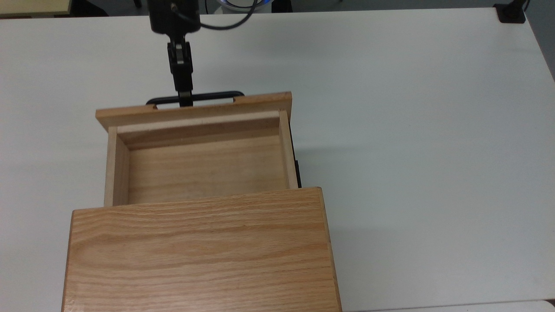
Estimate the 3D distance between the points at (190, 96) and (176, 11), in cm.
13.8
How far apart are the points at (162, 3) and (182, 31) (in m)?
0.05
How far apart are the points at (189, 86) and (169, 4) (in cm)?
12.0
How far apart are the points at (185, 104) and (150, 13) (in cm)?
14.8
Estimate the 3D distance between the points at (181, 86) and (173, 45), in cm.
6.4
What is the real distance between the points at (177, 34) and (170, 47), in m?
0.03
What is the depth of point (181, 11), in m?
0.55
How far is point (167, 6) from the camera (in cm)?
54.7
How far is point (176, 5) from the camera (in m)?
0.55
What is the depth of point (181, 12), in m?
0.56
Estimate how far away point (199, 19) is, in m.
0.59
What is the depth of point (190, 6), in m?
0.56
